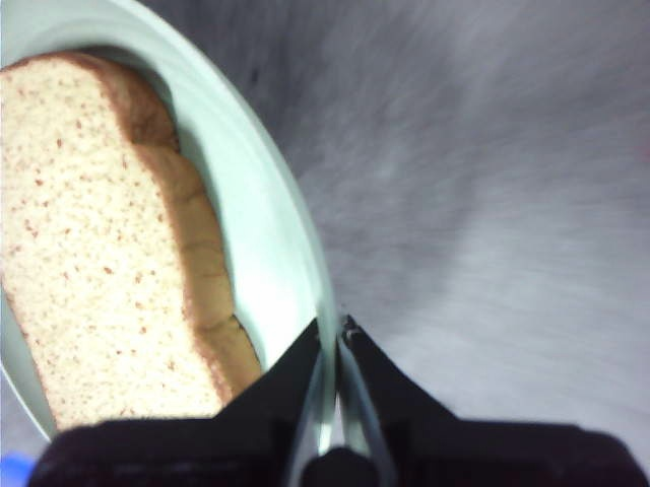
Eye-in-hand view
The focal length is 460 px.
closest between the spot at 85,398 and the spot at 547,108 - The spot at 547,108
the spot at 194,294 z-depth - 18 cm
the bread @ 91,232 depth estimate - 19 cm
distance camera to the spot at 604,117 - 17 cm
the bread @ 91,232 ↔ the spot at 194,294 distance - 5 cm
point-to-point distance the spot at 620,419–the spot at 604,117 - 12 cm
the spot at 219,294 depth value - 19 cm
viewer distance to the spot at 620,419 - 19 cm
